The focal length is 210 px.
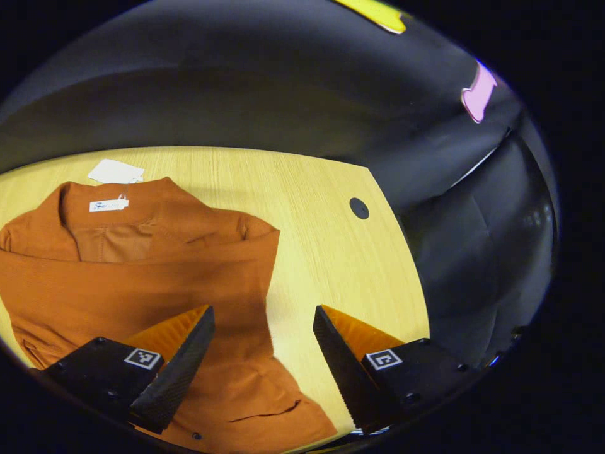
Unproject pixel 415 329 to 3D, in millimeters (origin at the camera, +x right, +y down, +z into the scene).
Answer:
(252, 236, 326)

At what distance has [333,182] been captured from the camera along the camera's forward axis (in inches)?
14.89

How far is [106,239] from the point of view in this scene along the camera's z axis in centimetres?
14.4

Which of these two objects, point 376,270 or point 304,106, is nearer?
point 304,106

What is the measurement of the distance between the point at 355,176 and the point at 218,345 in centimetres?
43.3

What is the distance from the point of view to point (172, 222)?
0.636 feet

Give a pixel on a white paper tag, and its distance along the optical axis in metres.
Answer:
(116, 170), 0.180 metres

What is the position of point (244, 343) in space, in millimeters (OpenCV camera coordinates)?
(-58, 145, 178)

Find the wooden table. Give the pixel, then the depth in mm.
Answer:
(333, 265), 292 mm

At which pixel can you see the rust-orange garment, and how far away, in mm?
[137, 277], 152 mm

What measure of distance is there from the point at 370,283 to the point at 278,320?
0.567ft

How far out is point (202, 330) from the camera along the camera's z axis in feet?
0.333

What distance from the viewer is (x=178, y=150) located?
24.4 cm

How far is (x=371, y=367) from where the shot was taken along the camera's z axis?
0.064m

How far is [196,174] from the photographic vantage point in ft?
0.800

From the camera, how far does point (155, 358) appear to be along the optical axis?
5.0cm

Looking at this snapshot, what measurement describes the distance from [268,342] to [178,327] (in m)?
0.135

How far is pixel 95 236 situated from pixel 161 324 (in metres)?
0.164

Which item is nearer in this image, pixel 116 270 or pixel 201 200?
pixel 116 270

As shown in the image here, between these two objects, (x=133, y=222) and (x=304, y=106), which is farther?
(x=304, y=106)
